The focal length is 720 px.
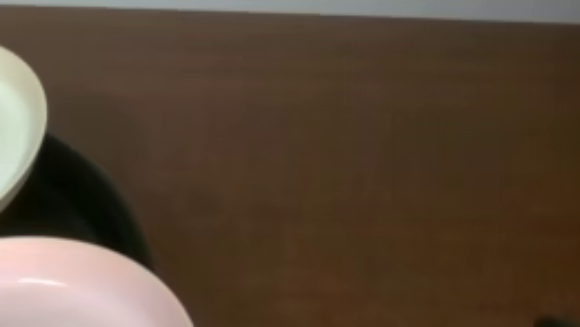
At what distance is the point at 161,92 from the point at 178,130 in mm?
50

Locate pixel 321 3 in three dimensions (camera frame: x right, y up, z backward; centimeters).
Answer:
(2.6, 14.2, -64.1)

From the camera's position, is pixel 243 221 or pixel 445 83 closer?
pixel 243 221

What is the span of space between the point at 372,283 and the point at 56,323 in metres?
0.150

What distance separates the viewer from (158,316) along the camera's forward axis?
0.916 feet

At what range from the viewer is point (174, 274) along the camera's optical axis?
1.159 ft

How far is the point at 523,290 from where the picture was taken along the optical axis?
1.216ft

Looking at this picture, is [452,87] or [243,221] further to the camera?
[452,87]

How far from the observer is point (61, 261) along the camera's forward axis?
0.307m

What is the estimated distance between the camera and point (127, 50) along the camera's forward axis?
0.550m

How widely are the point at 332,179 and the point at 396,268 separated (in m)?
0.076

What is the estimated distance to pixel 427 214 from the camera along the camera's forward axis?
41.2 cm

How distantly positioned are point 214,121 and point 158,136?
1.61 inches

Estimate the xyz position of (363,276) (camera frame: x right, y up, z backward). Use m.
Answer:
(0.033, -0.054, -0.367)

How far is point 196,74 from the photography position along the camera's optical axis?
523 millimetres

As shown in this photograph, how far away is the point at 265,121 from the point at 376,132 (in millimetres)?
71

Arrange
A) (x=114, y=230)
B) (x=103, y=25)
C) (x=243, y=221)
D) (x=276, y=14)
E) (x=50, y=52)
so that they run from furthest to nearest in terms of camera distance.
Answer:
1. (x=276, y=14)
2. (x=103, y=25)
3. (x=50, y=52)
4. (x=243, y=221)
5. (x=114, y=230)

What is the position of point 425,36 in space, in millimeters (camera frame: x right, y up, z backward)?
(109, 105, -609)

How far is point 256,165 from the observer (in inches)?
17.12

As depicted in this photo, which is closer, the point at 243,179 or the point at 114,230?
the point at 114,230

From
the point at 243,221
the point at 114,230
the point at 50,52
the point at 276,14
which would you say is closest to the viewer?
the point at 114,230

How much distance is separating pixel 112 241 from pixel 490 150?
24.7 cm

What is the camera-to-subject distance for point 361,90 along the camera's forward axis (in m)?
0.523
